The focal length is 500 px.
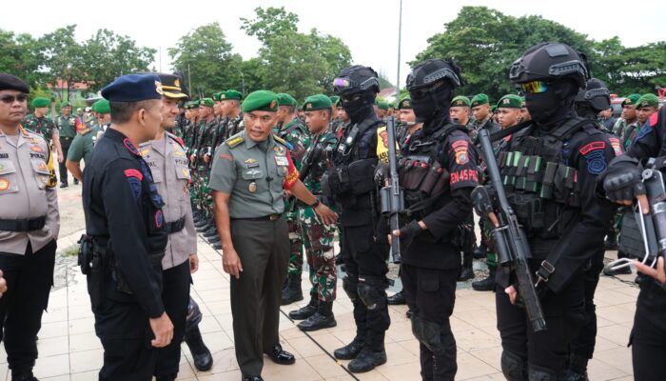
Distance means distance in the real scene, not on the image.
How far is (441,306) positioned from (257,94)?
78.3 inches

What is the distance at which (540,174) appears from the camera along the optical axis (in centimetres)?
260

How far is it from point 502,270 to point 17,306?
3.46 m

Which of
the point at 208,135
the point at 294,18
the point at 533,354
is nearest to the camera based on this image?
the point at 533,354

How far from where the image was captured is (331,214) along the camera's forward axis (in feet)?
14.6

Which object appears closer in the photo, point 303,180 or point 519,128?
point 519,128

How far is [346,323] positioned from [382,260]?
1216 mm

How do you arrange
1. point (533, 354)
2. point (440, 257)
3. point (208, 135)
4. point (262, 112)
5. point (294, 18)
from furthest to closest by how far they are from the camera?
point (294, 18), point (208, 135), point (262, 112), point (440, 257), point (533, 354)

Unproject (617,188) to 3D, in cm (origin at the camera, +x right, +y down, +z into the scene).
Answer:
(116, -1, 205)

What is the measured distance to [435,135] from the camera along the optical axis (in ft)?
10.6

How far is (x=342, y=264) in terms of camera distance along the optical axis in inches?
275

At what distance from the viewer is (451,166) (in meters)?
3.08

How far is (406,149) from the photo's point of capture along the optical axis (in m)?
3.44

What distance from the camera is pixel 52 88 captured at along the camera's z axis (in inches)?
1774

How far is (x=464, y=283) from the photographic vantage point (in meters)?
6.14

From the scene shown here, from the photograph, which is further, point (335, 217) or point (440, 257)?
point (335, 217)

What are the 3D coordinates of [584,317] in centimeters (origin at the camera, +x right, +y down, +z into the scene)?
(133, 67, 266)

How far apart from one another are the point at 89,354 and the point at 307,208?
2312 millimetres

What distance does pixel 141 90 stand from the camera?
8.34 ft

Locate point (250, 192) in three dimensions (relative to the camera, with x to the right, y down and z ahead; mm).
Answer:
(-605, 17, 3697)

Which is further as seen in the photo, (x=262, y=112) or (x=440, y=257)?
(x=262, y=112)

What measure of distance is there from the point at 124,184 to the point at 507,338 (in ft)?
7.16

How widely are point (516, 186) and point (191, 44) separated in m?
51.9
